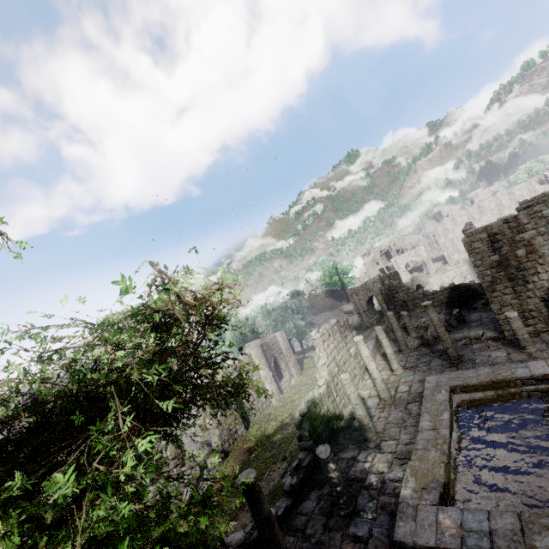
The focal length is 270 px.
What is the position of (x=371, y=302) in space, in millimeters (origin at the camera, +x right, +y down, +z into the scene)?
(15018, 4339, 42719)

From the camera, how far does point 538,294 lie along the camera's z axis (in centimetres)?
1603

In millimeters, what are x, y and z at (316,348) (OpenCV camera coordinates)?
(2751, 4806, 17781)

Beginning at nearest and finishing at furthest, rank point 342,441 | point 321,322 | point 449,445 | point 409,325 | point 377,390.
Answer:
point 449,445 → point 342,441 → point 377,390 → point 409,325 → point 321,322

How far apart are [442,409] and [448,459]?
2934 mm

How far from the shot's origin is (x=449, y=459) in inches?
398

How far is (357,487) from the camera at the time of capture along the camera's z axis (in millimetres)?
10828

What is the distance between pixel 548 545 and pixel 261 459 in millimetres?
15914

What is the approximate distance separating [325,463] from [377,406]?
6.99 meters

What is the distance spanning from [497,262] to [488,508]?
13279mm

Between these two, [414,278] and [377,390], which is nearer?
[377,390]

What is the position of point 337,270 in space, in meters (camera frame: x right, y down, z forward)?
(18.02, -1.10, 78.44)

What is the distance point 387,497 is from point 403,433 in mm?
3597

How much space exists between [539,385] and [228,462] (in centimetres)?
1961

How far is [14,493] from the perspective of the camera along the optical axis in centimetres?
149

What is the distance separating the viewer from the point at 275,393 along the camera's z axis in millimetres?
28922

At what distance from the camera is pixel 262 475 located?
17531 mm

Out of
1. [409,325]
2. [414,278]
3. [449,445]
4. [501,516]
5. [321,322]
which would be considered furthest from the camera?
[321,322]

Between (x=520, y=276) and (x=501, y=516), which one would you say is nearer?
(x=501, y=516)

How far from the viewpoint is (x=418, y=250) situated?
2511 inches

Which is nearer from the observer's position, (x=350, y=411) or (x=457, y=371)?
(x=457, y=371)

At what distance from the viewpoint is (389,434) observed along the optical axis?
13.1m

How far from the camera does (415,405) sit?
47.1 ft
